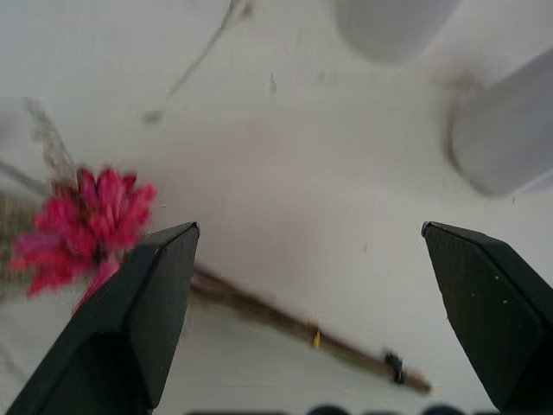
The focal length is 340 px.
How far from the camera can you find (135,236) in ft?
0.494

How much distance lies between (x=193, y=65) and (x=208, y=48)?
0.017 metres

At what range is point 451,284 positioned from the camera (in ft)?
0.288

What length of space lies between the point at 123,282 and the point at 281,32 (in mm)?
228

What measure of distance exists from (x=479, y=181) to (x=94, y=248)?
0.227 meters

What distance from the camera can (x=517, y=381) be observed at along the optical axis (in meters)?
0.063

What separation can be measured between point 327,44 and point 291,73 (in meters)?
0.040

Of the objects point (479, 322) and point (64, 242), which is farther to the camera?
point (64, 242)

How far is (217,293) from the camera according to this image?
6.58 inches

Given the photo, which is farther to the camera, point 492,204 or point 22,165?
point 492,204

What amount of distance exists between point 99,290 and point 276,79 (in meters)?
0.197

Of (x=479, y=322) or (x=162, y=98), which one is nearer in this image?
(x=479, y=322)

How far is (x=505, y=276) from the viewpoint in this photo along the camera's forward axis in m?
0.067

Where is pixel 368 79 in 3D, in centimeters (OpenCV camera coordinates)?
(6.6, -9.3, 24.1)

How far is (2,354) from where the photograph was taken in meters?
0.156

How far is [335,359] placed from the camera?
0.573ft

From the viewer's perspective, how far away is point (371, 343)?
0.179m

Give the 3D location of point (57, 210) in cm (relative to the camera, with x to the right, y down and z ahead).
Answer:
(-8.6, 0.0, 13.1)

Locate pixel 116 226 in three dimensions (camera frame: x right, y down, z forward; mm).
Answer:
(-68, 7, 142)

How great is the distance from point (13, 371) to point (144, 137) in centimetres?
13.4

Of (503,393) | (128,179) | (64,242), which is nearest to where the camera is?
(503,393)

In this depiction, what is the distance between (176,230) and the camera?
93 millimetres

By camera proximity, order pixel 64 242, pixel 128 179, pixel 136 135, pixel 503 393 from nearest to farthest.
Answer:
1. pixel 503 393
2. pixel 64 242
3. pixel 128 179
4. pixel 136 135
